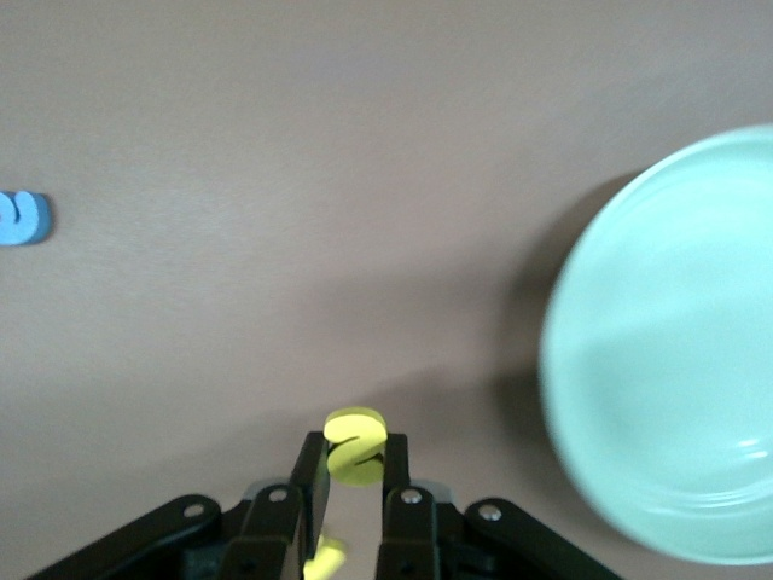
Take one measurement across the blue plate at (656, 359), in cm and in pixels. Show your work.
Actual span: about 17.5 cm
Opposite edges: (656, 164), (656, 549)
Span in the image = 549 - 164 = 385 px
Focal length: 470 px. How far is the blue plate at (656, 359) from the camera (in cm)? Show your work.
Distance = focal length * actual span / span in the image = 470 * 17.5 / 385 = 21.4 cm
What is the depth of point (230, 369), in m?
0.221
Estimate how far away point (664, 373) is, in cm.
22.9
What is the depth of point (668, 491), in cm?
23.1
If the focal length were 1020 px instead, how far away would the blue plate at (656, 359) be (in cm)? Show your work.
Distance = focal length * actual span / span in the image = 1020 * 17.5 / 385 = 46.4 cm
